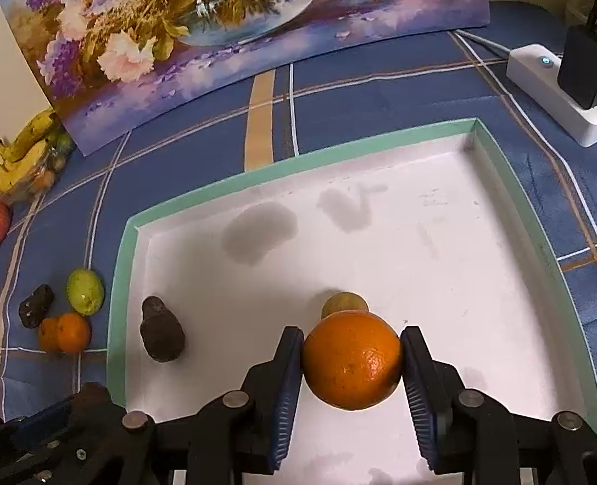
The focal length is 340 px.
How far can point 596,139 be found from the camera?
0.189 meters

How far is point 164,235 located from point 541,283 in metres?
0.284

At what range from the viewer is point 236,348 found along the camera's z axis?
20.9 cm

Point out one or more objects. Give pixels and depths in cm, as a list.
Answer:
- orange (352, 359): 10.0 cm
- power strip (562, 95): 19.4 cm

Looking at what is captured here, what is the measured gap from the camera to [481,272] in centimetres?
18.0

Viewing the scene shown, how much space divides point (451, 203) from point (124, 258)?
25.1 centimetres

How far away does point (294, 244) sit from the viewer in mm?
231

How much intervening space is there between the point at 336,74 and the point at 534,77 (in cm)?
19.5

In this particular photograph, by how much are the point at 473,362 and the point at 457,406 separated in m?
0.111

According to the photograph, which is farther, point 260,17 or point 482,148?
point 260,17

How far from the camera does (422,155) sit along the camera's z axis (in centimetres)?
22.7

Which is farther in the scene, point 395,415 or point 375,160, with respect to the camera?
point 375,160

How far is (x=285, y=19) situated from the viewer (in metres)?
0.313

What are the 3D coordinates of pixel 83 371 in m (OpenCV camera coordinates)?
(-0.202, 0.113, 0.247)

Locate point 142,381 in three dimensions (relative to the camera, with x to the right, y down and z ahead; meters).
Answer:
(-0.121, 0.102, 0.219)

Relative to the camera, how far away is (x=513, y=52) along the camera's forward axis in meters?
0.231

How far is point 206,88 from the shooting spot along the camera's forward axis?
373mm

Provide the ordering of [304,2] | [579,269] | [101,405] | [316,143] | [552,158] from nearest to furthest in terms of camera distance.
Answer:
[101,405], [579,269], [552,158], [316,143], [304,2]
